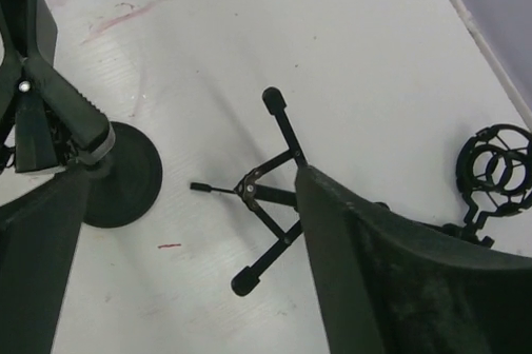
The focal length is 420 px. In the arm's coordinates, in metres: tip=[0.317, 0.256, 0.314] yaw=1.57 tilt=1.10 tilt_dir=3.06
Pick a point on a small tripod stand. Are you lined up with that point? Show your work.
Small tripod stand: at (252, 192)
Going straight down, the gripper lands at: (160, 202)
Offset right in the picture ≈ 0.076 m
Offset up in the picture ≈ 0.004 m
Picture right, in the arm's axes = (cos(yaw), sin(yaw)) = (cos(1.57), sin(1.57)) = (0.001, 1.000)
Picture up, in the arm's axes = (-sin(yaw), cos(yaw)) = (-1.000, 0.001)
Move = offset right · picture right + offset up · picture up = 0.076 · (0.001, 1.000) + 0.004 · (-1.000, 0.001) = (-0.004, 0.076) m
Target = tip + move = (0.317, 0.256) + (-0.004, 0.076) = (0.313, 0.332) m
Distance to move = √((-0.004)² + 0.076²) = 0.076 m
Lined up (within 0.02 m)? 0.076 ≥ 0.02, so no
